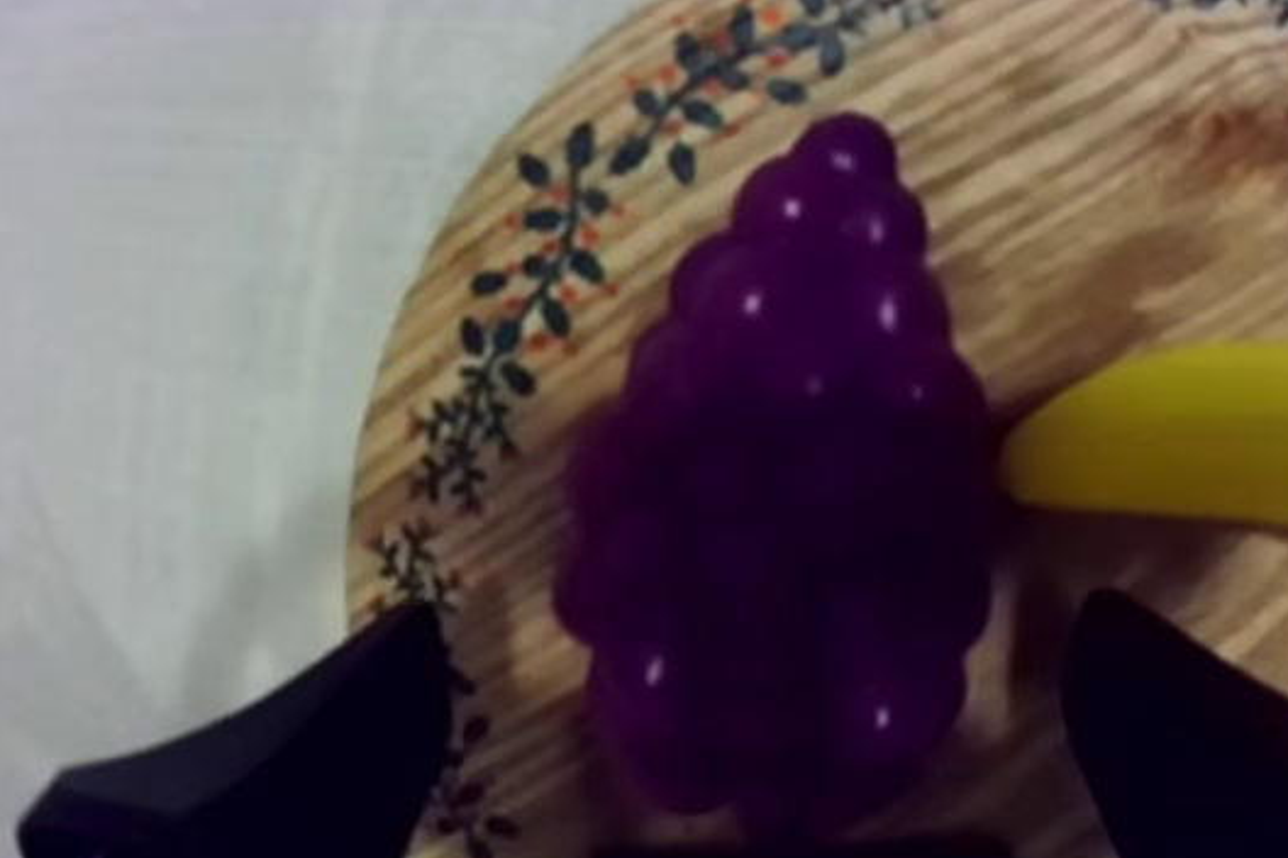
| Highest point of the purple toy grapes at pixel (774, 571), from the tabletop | 5.4cm. |
